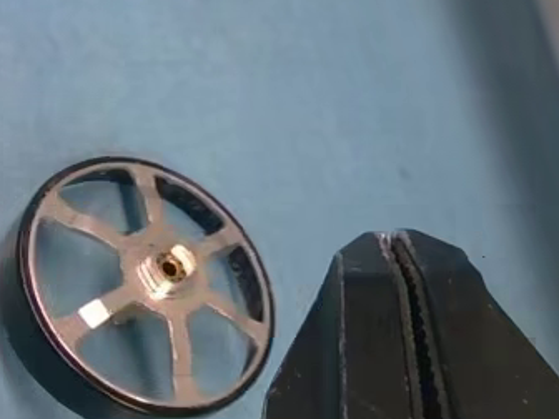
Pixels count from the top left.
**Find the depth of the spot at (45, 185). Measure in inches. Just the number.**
8.4

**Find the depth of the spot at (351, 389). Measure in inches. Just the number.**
2.6

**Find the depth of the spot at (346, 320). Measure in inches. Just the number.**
2.9

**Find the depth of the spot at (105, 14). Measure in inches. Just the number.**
10.2

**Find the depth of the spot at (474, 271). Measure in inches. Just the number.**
3.2

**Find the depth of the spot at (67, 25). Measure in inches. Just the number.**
9.7

